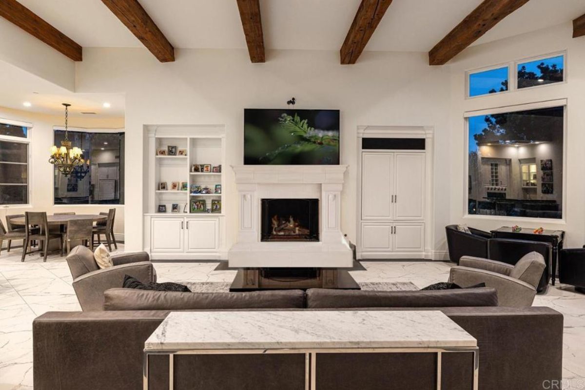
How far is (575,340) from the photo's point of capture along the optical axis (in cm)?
294

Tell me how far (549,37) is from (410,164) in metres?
2.83

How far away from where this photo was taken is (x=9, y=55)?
4.55 meters

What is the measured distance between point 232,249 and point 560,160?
18.0 ft

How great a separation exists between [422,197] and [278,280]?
12.5 ft

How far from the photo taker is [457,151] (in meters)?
6.04

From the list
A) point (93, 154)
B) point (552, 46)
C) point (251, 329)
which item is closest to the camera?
point (251, 329)

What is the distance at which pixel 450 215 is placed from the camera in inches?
240

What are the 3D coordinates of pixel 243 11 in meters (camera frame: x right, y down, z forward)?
(-0.61, -2.32, 4.14)

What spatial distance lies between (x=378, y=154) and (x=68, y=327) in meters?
5.49

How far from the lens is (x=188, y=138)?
6.13 m

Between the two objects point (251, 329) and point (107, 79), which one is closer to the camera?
point (251, 329)

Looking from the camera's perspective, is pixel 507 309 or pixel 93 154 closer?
pixel 507 309

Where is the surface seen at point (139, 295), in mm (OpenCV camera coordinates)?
(-863, 564, 1840)

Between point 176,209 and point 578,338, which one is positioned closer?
point 578,338

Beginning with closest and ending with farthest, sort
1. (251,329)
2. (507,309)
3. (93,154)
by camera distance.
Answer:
(251,329), (507,309), (93,154)

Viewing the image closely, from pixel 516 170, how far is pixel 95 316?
6.35 metres

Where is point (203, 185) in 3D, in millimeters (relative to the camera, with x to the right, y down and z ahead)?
(-1742, -185, 6367)

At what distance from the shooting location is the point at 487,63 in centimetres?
573

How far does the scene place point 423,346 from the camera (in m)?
1.26

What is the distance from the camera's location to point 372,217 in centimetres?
618

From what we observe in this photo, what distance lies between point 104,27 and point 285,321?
222 inches

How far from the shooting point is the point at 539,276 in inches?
102
